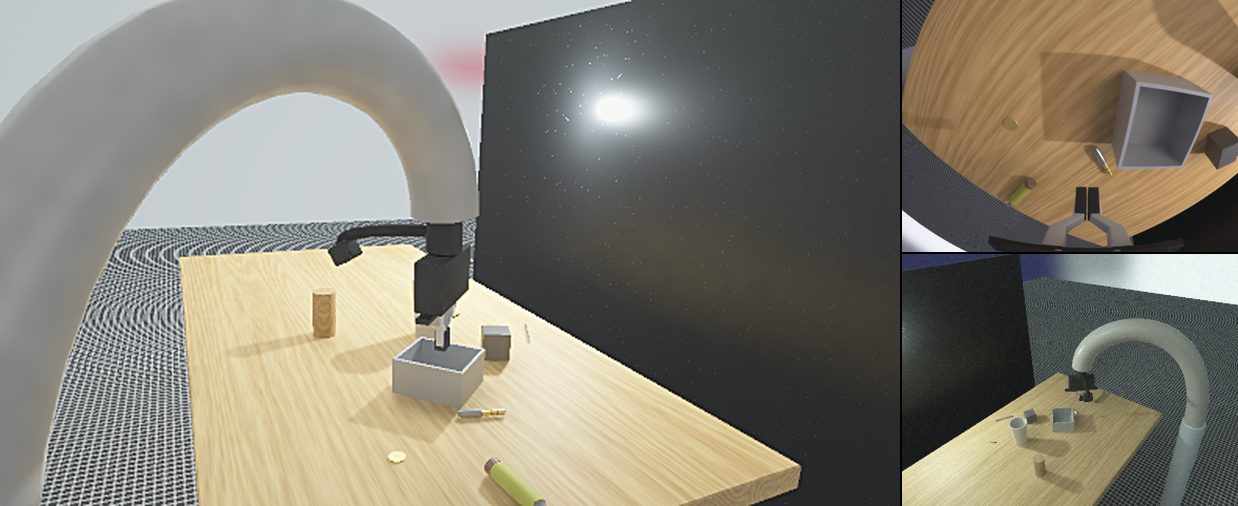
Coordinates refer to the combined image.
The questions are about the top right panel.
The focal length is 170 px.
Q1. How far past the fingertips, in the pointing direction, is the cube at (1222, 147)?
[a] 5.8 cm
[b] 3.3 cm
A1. [a]

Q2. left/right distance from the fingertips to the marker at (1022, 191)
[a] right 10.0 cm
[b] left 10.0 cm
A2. [b]

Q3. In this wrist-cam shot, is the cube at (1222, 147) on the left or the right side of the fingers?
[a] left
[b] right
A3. [b]

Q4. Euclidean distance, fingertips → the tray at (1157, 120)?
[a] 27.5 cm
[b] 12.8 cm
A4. [b]

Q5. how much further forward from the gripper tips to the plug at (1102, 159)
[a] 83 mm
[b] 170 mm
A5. [a]

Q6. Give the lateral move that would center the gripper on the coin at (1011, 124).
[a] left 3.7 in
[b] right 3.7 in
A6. [a]

